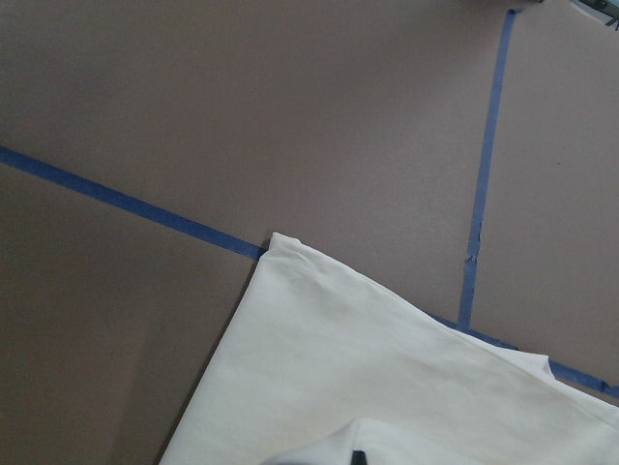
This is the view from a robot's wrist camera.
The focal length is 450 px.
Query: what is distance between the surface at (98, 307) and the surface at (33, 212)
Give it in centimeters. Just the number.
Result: 7.3
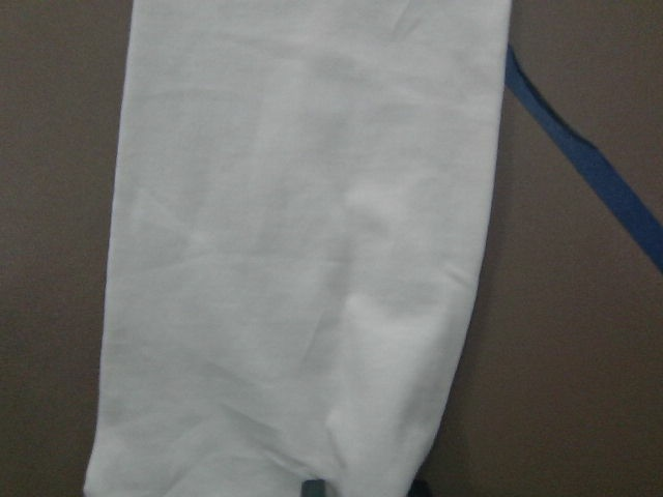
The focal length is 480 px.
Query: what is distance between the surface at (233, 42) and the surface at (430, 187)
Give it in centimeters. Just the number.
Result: 8.5
